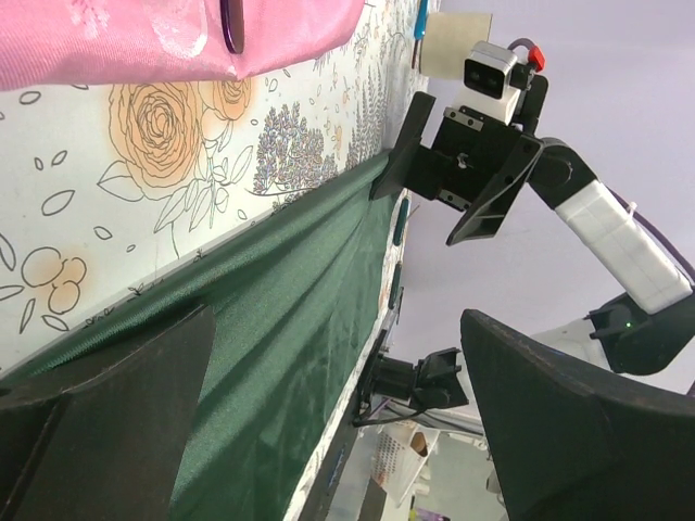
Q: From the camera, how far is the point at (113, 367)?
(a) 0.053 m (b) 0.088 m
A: (b) 0.088 m
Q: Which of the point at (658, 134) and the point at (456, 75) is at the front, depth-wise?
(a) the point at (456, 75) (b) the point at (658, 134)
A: (a) the point at (456, 75)
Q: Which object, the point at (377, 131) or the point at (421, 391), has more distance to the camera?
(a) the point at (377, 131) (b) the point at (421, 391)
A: (b) the point at (421, 391)
